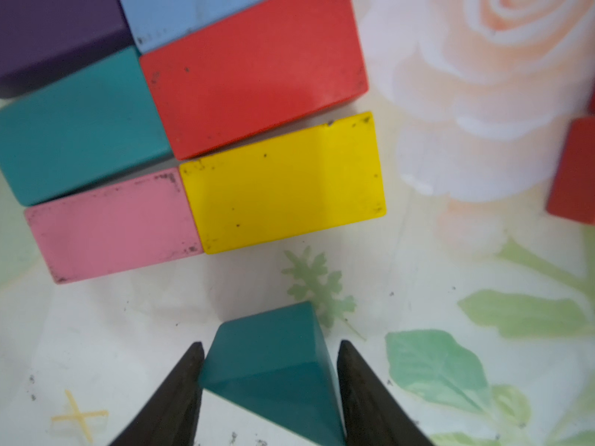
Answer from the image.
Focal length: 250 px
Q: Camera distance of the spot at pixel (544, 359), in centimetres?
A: Roughly 11.2 cm from the viewpoint.
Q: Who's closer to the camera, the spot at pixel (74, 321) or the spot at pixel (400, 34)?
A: The spot at pixel (400, 34) is closest.
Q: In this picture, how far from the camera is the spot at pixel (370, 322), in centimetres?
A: The depth is 10.7 cm.
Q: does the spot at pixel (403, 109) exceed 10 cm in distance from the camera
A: Nope.
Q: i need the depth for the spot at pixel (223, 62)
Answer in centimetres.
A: Maybe 6.8 cm.
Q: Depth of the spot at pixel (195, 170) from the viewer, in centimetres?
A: Roughly 7.5 cm.
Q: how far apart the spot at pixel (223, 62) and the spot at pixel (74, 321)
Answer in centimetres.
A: 12.4 cm
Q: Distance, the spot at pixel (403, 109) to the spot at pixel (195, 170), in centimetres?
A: About 7.1 cm, straight-line.
